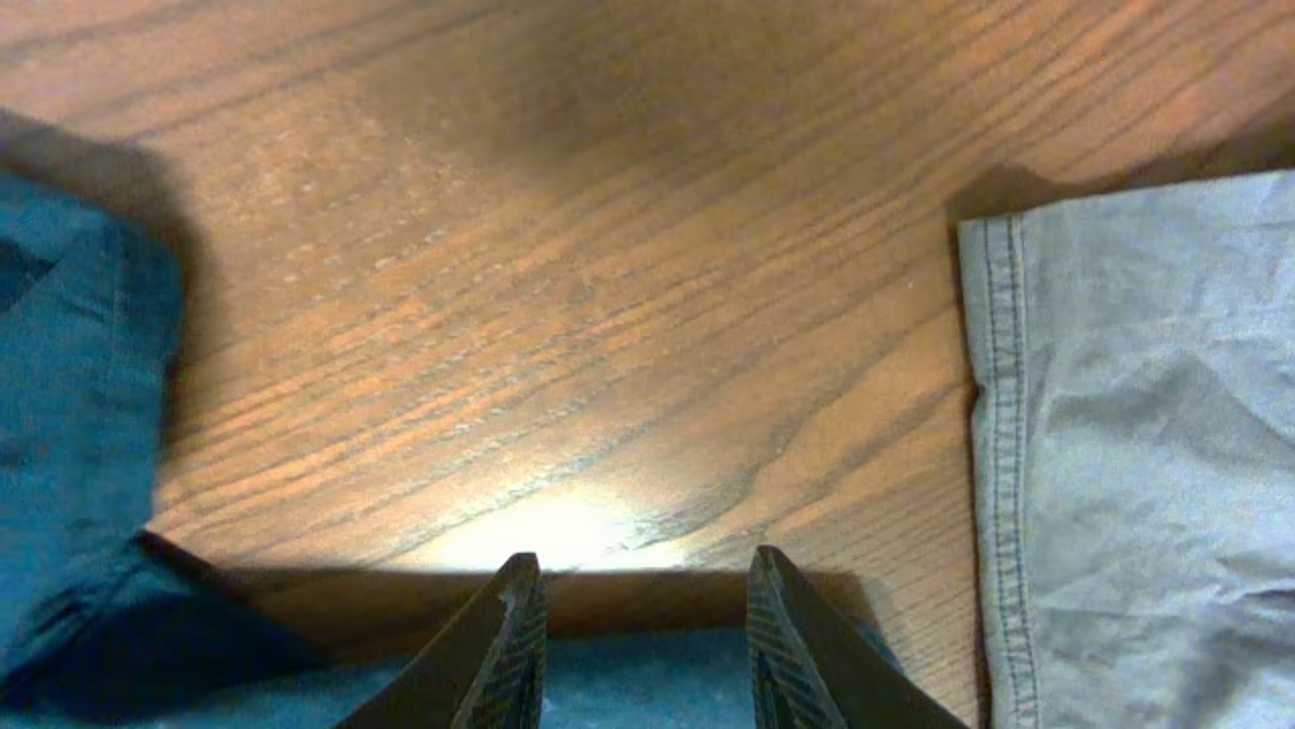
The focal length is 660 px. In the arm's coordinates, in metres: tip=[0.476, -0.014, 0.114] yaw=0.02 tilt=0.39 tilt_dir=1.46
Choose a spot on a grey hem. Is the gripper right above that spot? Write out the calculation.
Grey hem: at (1154, 446)
Spot straight below the gripper: (622, 451)
Gap right in the picture ≈ 0.177 m
Gap up in the picture ≈ 0.002 m
Picture right, in the arm's axes = (cos(yaw), sin(yaw)) = (cos(0.02), sin(0.02)) = (1.000, 0.020)
Picture up, in the arm's axes = (-sin(yaw), cos(yaw)) = (-0.020, 1.000)
Move = gap right · picture right + gap up · picture up = 0.177 · (1.000, 0.020) + 0.002 · (-0.020, 1.000) = (0.177, 0.006) m
Goal = tip + move = (0.476, -0.014) + (0.177, 0.006) = (0.653, -0.008) m
Length of the move = √(0.177² + 0.006²) = 0.177 m
Lined up (within 0.02 m)? 0.177 ≥ 0.02, so no
